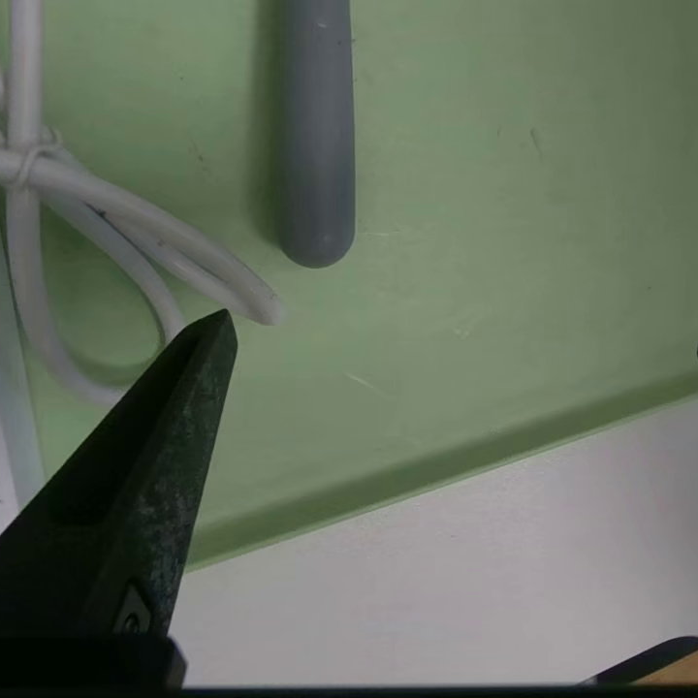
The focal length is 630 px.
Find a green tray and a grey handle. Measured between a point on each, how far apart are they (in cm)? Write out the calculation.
Green tray: pixel (572, 119), depth ≈ 22.2 cm
Grey handle: pixel (318, 98), depth ≈ 17.0 cm
Offset across the image ≈ 8.3 cm
Depth offset = 22.2 - 17.0 = 5.2 cm
Distance = √(offset across the image² + depth offset²) = √(8.3² + 5.2²) = 9.8 cm
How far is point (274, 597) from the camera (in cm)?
22.8
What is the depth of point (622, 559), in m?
0.293
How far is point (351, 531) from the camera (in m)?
0.233
